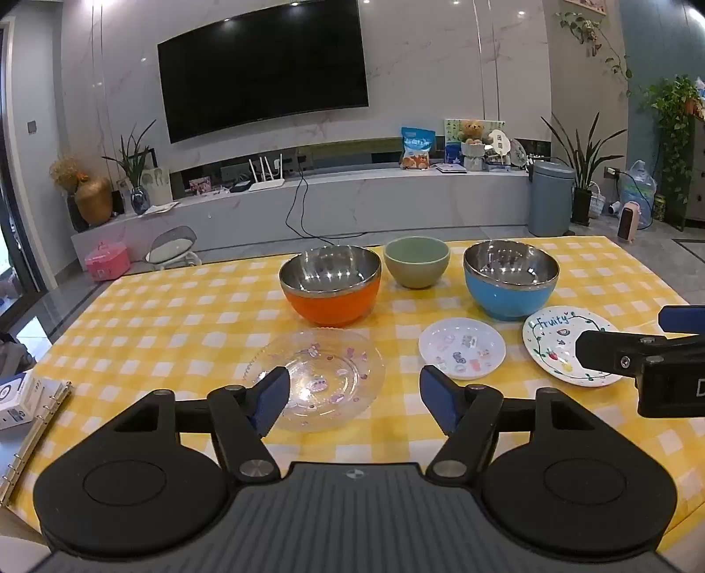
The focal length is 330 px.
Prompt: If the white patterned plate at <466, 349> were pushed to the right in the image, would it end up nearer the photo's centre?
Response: No.

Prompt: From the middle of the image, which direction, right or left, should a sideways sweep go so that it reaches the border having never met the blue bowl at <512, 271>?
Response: Left.

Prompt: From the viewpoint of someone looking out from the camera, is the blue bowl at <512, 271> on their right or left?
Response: Right.

